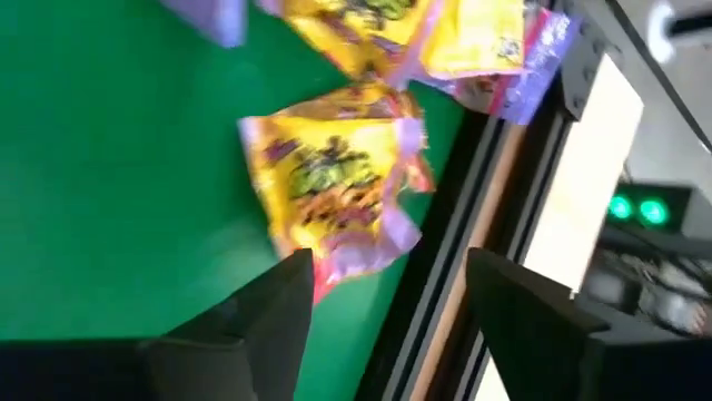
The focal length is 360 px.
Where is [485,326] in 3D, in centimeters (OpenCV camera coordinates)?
(3.2, 3.3, 9.3)

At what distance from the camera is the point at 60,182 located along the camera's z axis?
0.122 meters

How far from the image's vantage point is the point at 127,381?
0.035 m

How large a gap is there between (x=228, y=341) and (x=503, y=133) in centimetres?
19.0

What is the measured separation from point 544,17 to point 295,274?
191 mm

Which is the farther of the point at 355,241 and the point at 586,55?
the point at 586,55

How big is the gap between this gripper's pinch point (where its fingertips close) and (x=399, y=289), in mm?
99

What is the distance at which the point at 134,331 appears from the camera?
139mm

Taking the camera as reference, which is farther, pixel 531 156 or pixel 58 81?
pixel 531 156

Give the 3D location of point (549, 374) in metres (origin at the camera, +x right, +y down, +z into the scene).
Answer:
(0.035, 0.033, 0.068)

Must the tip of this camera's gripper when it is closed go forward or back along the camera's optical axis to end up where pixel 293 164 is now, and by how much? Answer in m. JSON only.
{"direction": "forward", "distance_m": 0.035}

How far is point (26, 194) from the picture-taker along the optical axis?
118 mm

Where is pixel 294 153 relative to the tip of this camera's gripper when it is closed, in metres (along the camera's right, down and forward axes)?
(-0.038, -0.038, 0.035)

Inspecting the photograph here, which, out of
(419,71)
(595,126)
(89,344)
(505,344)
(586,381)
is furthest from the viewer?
(595,126)

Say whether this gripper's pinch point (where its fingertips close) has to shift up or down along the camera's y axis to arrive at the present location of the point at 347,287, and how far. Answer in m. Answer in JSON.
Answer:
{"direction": "down", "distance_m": 0.026}

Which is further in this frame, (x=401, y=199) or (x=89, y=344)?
(x=401, y=199)

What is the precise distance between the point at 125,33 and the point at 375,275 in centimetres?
15.1

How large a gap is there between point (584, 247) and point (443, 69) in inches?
8.75

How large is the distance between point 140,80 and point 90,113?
2.0 centimetres

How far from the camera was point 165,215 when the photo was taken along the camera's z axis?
0.459ft

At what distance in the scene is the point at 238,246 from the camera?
0.510 ft

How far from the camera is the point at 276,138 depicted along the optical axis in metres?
0.146

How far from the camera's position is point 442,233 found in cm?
19.6

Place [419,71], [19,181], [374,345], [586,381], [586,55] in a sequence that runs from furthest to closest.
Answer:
[586,55], [374,345], [419,71], [19,181], [586,381]

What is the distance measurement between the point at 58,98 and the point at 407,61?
0.127 metres

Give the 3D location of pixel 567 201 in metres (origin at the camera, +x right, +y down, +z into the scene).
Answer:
(0.159, 0.000, 0.279)

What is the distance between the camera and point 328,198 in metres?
0.146
